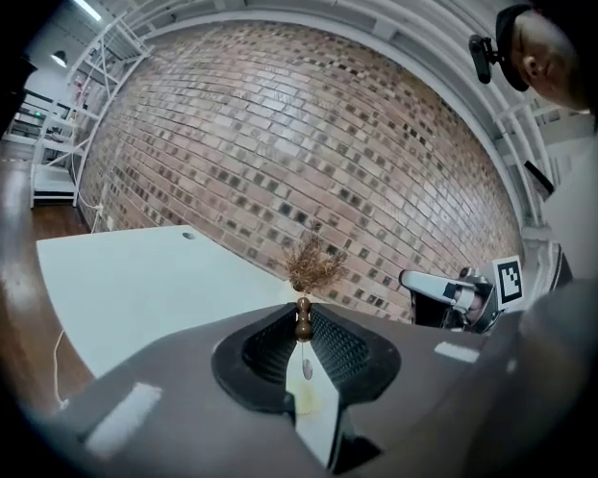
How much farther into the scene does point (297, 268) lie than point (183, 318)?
About 195 millimeters further away.
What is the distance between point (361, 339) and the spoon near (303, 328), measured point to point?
roughly 55 millimeters
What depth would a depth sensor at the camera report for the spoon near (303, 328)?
Close to 98 millimeters.
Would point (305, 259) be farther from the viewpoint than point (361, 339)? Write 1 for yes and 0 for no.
1
